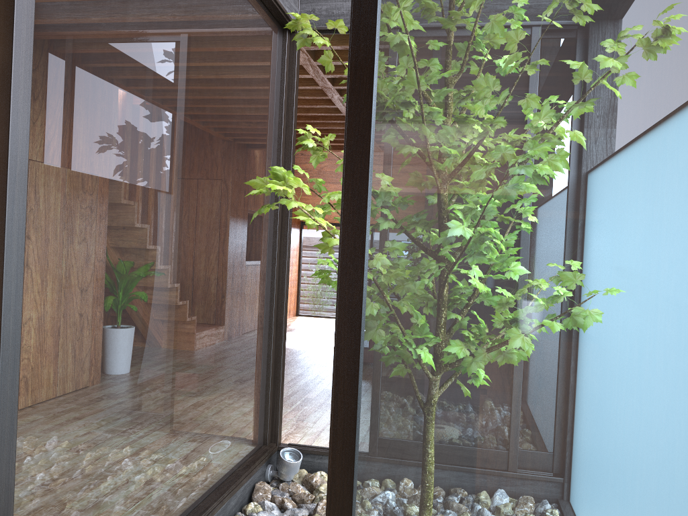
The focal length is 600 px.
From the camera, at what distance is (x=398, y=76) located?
3.54 ft

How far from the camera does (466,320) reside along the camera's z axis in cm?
106

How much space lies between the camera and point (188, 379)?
230cm

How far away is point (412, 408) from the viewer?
1077mm

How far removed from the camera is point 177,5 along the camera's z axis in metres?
2.06

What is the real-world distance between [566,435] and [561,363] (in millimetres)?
126

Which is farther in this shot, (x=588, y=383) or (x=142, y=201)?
(x=142, y=201)

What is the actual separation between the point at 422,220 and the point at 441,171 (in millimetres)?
93

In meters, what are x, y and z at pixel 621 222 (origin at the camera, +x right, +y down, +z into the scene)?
(0.45, -0.07, 1.01)

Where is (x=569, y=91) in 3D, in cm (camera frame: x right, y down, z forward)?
(37, -29, 103)

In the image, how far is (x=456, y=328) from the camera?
106 cm

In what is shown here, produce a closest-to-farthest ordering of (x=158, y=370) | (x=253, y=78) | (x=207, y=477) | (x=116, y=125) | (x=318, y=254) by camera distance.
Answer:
(x=116, y=125)
(x=158, y=370)
(x=207, y=477)
(x=253, y=78)
(x=318, y=254)

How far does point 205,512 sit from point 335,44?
8.48 ft

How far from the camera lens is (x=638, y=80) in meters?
1.00

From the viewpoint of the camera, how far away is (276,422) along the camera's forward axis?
10.7 feet

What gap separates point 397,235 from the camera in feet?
3.54

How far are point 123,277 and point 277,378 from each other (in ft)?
5.19

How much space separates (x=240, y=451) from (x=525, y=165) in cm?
232

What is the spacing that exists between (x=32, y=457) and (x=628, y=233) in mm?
1442

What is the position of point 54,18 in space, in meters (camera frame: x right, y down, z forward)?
(-0.74, -0.60, 1.47)

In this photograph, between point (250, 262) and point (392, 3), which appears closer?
point (392, 3)

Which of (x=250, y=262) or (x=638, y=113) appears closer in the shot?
(x=638, y=113)

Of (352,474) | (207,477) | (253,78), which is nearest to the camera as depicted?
(352,474)
